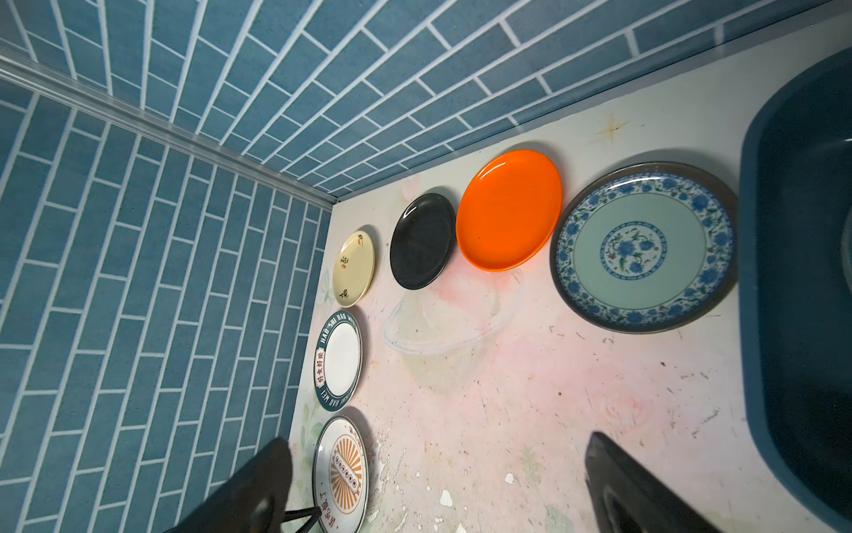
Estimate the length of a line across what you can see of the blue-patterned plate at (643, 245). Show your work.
Actual size: about 14.8 cm
Endpoints: (643, 164), (643, 332)
Size in pixels = 332 - 164 = 168 px
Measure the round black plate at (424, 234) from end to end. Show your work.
Actual size: about 15.1 cm
Endpoints: (400, 285), (444, 197)
Size in pixels = sqrt((444 - 400)^2 + (285 - 197)^2) = 98 px
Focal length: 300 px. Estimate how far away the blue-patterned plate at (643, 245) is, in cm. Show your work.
Distance = focal length * actual size / size in pixels = 300 * 14.8 / 168 = 26.4 cm
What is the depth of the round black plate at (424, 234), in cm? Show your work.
Distance = focal length * actual size / size in pixels = 300 * 15.1 / 98 = 46.2 cm
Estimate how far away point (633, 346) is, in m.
0.276
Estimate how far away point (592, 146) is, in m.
0.339
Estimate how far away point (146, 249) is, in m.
0.579
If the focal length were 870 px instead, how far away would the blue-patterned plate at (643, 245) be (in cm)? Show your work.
Distance = focal length * actual size / size in pixels = 870 * 14.8 / 168 = 76.6 cm
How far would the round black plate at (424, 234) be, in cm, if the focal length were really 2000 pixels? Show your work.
Distance = focal length * actual size / size in pixels = 2000 * 15.1 / 98 = 308.2 cm
